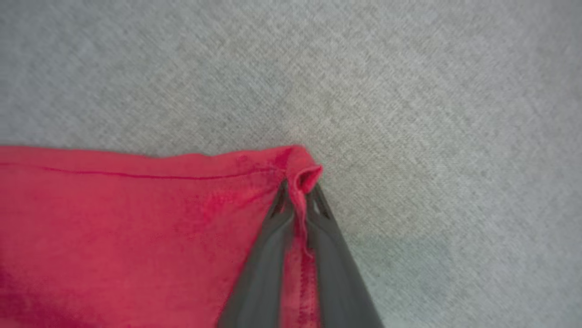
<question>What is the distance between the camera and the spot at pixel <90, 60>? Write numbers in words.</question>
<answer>eighty-five millimetres</answer>
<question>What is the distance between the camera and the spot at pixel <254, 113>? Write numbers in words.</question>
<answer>ninety-one millimetres</answer>
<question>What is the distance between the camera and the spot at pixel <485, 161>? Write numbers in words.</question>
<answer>one hundred two millimetres</answer>
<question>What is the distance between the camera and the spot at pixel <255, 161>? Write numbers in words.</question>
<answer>eighty-nine millimetres</answer>
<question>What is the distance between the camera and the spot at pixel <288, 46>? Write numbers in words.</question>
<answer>eighty-seven millimetres</answer>
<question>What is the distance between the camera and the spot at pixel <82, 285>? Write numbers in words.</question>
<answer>eighty-nine millimetres</answer>
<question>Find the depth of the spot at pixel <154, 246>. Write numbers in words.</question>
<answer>ninety millimetres</answer>
